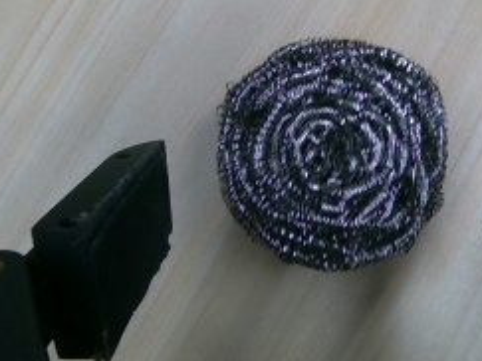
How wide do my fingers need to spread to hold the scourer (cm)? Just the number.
5.3

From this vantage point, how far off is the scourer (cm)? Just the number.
9.7

